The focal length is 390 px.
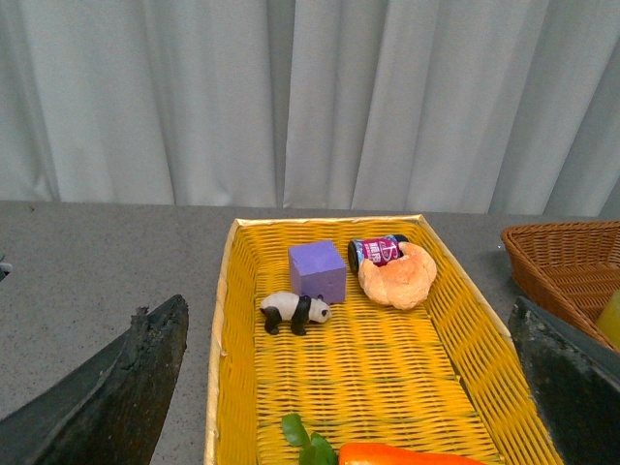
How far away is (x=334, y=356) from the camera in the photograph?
1.380ft

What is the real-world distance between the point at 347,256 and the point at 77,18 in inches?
19.61

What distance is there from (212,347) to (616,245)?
61.2 centimetres

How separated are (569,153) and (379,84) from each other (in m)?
0.388

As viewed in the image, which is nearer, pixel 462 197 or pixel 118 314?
pixel 118 314

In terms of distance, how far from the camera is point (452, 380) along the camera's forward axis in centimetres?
40.2

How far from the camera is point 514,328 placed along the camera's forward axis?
0.096 m

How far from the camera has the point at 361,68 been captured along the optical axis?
58.3 cm

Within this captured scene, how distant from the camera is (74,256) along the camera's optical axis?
0.556 m

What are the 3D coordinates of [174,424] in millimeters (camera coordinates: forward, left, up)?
(351, 123, -171)

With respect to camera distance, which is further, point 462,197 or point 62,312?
point 462,197

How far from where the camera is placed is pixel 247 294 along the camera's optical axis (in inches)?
18.62

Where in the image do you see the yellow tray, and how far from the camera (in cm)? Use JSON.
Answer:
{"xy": [226, 320], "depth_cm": 38.0}

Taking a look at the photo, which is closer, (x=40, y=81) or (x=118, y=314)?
(x=118, y=314)

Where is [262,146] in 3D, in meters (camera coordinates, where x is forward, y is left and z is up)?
(0.636, 0.078, 0.150)

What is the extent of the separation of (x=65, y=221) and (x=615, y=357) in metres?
0.727

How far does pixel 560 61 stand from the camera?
0.602 metres

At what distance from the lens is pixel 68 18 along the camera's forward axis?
525mm
